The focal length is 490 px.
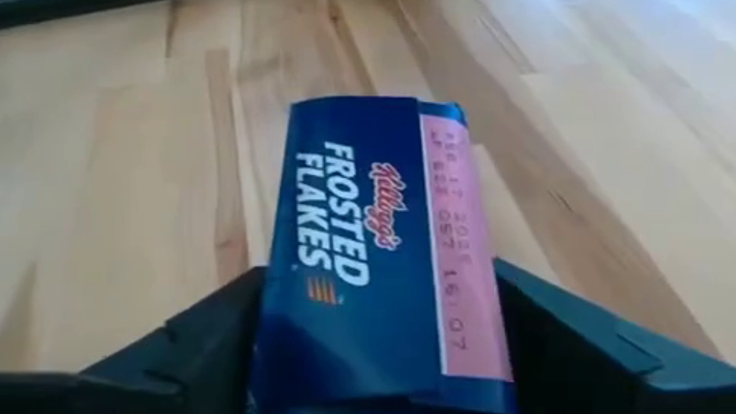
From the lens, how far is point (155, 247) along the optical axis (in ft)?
0.771

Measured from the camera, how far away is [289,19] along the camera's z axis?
35.6 centimetres

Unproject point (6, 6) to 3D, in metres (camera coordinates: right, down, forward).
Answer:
(-0.280, -0.155, 0.356)

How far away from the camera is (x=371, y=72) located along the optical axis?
0.315 metres

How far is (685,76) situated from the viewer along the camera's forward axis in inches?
11.91

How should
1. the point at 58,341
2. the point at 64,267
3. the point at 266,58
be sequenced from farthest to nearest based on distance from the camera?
1. the point at 266,58
2. the point at 64,267
3. the point at 58,341

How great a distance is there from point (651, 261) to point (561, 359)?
178 millimetres

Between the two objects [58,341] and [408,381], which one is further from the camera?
[58,341]

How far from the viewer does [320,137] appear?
102 mm

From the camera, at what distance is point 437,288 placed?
85 millimetres

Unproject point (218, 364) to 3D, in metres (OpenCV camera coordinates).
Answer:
(-0.021, 0.022, 0.068)

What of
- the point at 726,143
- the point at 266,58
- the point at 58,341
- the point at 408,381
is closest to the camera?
the point at 408,381

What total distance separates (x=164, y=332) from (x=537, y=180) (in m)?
0.221

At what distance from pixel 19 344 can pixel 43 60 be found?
0.746 ft

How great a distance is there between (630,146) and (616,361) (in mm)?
235

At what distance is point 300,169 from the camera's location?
0.097 metres

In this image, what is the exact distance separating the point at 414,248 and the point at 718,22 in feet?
1.167

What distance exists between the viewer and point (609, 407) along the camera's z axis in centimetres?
6.6

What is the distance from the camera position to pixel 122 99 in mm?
305

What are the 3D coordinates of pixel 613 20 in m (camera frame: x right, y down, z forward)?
(0.166, -0.127, 0.341)

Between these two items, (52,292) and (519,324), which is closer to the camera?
(519,324)

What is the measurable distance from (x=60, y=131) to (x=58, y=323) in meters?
0.135

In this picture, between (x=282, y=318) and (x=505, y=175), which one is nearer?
(x=282, y=318)
